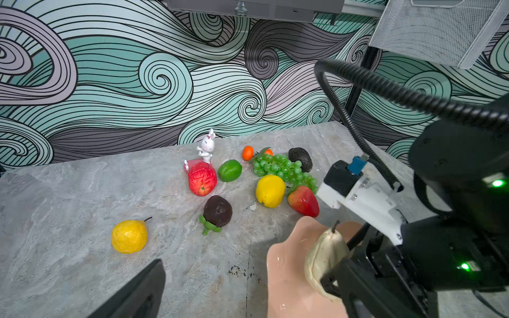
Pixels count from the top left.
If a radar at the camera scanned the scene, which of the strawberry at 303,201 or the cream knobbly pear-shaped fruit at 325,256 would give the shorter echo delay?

The cream knobbly pear-shaped fruit

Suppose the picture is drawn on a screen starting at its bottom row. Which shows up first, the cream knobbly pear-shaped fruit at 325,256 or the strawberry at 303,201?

The cream knobbly pear-shaped fruit

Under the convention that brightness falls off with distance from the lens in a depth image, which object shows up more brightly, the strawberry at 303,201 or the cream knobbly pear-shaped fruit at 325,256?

The cream knobbly pear-shaped fruit

